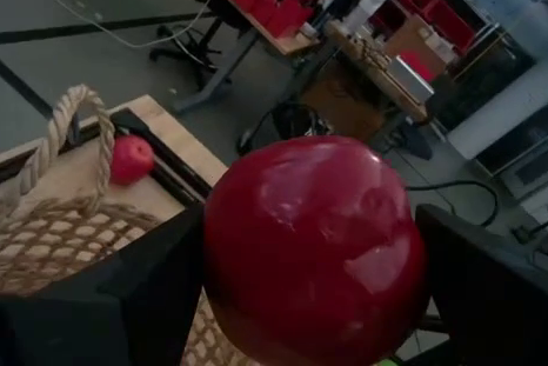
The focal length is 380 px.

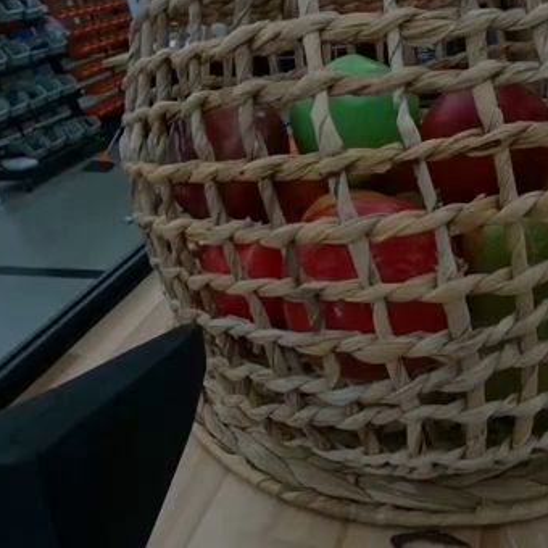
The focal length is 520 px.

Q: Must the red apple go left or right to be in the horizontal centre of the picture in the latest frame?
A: Left.
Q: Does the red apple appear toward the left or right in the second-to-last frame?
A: Left.
